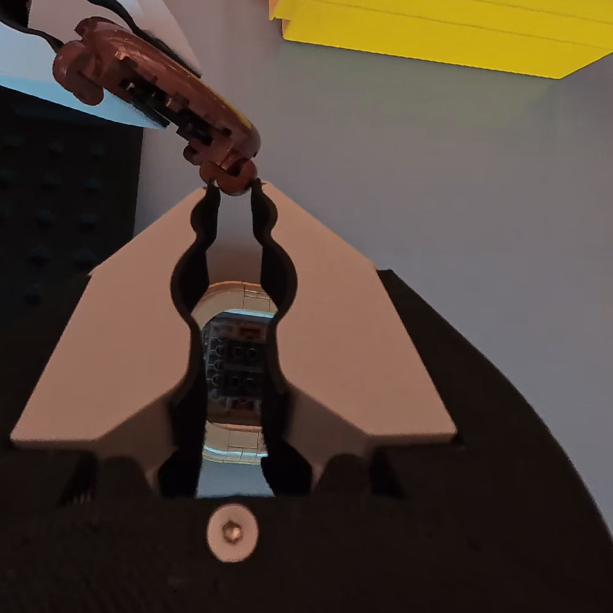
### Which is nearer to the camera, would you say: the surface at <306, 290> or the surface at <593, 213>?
surface at <306, 290>

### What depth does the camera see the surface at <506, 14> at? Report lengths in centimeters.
30

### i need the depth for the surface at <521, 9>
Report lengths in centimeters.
29

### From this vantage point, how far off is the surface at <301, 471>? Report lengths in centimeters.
28

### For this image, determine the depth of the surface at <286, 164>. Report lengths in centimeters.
30

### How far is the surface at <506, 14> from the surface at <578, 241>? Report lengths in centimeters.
19

